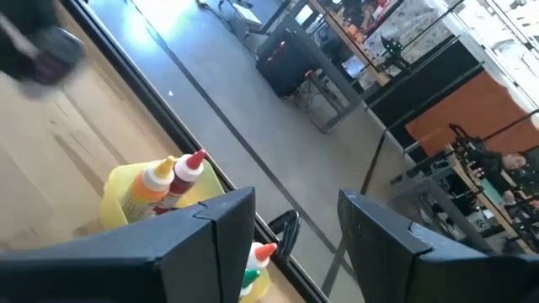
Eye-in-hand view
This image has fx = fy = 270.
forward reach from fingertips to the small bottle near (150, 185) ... 14.0 cm.
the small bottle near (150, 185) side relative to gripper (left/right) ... Left.
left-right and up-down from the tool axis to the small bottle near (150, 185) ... Left by 13.2 cm / down by 6.8 cm.
